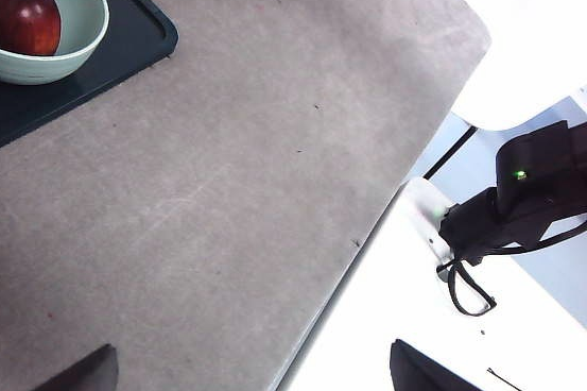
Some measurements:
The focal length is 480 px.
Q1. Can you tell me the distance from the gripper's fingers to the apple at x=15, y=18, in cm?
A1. Approximately 31 cm.

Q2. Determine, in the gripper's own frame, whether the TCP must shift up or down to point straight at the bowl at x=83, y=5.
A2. Move up.

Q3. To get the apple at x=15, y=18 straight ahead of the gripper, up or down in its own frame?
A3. It's up.

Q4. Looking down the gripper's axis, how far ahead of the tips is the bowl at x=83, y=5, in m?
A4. 0.31 m ahead.

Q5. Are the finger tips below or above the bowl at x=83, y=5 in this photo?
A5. The finger tips appear below the bowl at x=83, y=5 in the photo.

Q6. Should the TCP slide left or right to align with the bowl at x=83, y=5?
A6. Hmm, left.

